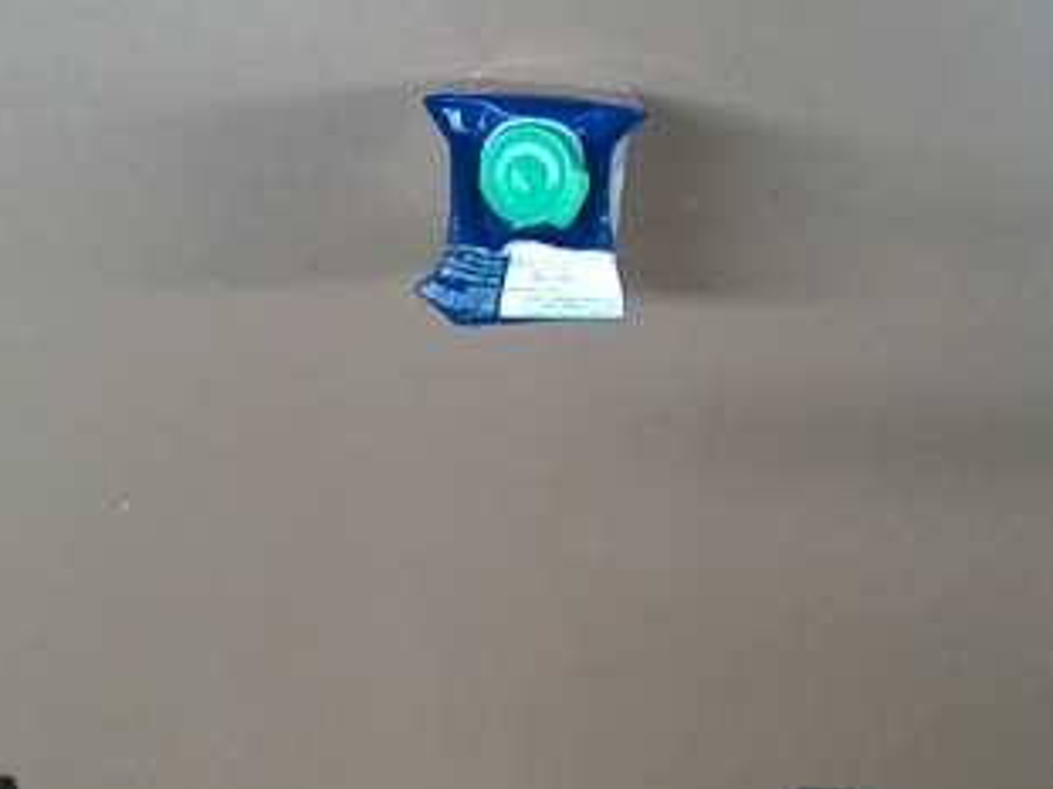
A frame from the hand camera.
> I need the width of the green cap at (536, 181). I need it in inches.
1.2 in
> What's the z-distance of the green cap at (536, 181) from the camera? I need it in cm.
40.0 cm
